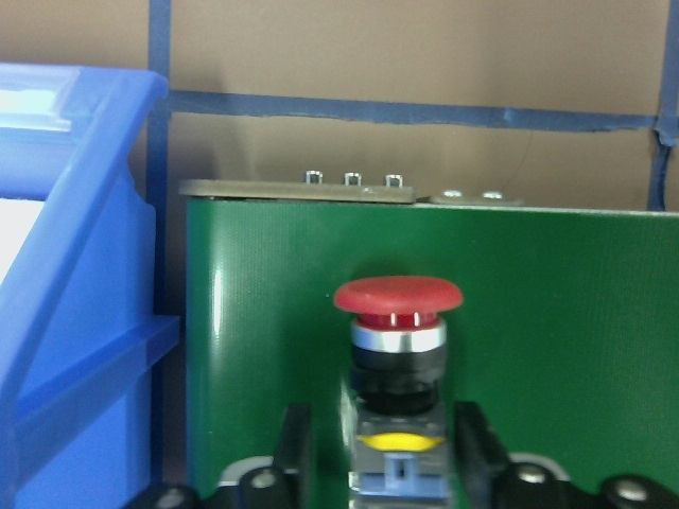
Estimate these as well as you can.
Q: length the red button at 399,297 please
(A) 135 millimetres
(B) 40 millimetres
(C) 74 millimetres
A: B
